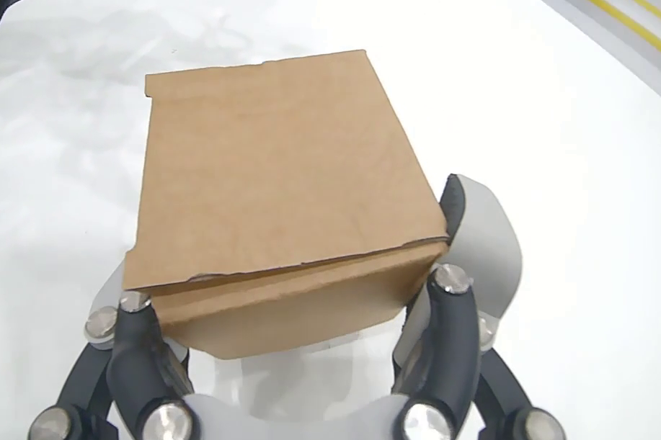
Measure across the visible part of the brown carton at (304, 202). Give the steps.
True size ≈ 8.1 cm
Edge pixels: (138, 222), (430, 188)
Size in pixels = √((430 − 138)² + (222 − 188)²) = 294 px
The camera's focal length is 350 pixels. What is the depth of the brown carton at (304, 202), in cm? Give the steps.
Distance = focal length × true size ÷ size in pixels = 350 × 8.1 ÷ 294 = 9.6 cm
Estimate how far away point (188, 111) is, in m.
0.12
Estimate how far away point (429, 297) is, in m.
0.08
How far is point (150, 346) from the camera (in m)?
0.07
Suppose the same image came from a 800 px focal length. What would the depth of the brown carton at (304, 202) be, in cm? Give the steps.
Distance = focal length × true size ÷ size in pixels = 800 × 8.1 ÷ 294 = 22.0 cm
